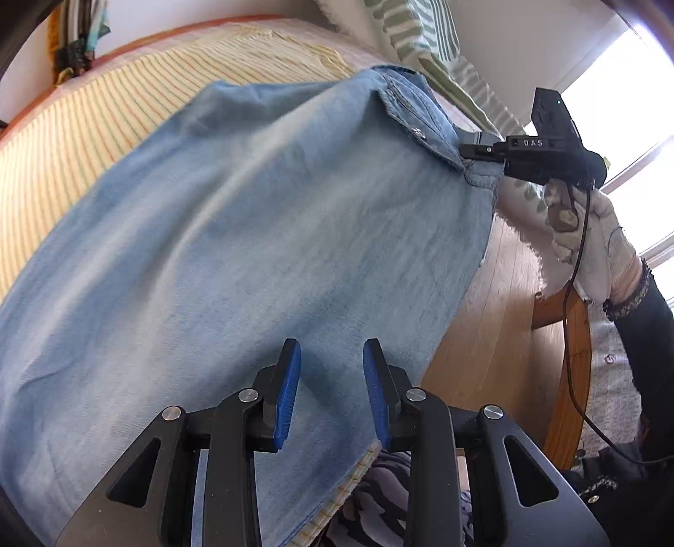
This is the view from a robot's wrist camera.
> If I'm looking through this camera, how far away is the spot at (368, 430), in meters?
~0.125 meters
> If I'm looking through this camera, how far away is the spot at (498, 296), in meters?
~0.866 meters
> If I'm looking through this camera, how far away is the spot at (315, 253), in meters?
~0.140 meters
